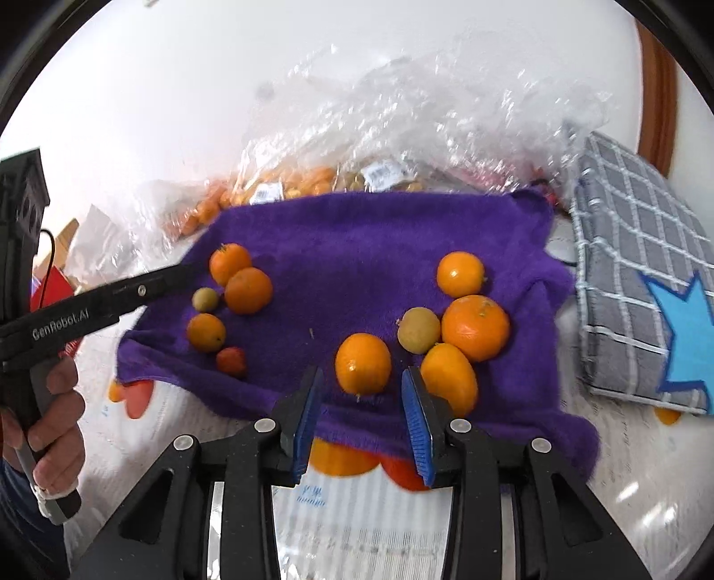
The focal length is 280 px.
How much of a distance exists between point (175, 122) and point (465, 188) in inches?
20.20

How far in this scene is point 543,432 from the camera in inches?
3.61

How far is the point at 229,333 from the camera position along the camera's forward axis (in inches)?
8.27

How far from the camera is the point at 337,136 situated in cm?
31.3

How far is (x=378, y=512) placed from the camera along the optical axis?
0.377 ft

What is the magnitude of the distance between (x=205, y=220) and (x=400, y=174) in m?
0.300

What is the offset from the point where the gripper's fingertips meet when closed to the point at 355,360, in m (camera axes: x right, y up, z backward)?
(-0.005, 0.006, -0.015)

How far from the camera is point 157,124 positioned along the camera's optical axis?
0.336m

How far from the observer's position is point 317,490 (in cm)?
12.8

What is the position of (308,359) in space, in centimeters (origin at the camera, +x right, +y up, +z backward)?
(-3.6, -3.8, -18.2)

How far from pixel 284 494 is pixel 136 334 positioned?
0.627 ft

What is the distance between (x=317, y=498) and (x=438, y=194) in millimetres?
254

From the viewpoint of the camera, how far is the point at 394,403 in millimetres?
151

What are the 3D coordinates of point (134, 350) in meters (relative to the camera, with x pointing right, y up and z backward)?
(-0.199, -0.040, -0.177)

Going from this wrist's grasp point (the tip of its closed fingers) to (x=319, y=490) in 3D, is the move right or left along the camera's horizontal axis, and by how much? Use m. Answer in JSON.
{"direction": "left", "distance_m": 0.025}

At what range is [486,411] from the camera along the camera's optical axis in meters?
0.135

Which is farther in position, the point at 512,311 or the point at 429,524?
the point at 512,311

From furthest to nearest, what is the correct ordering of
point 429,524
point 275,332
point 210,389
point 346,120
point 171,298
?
point 346,120 > point 171,298 > point 275,332 > point 210,389 > point 429,524

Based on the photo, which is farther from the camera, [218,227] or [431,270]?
[218,227]

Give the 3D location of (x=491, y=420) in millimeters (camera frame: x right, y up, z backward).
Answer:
(70, -63, -128)

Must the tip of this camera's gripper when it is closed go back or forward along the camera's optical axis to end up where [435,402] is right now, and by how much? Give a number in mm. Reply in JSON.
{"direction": "back", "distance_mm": 39}

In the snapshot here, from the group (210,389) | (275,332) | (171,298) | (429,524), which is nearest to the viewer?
(429,524)

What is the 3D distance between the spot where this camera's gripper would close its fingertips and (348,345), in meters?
0.029

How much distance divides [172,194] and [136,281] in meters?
0.303

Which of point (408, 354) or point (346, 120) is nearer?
point (408, 354)

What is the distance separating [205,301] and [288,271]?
83 mm

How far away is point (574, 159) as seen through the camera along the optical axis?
0.559 feet
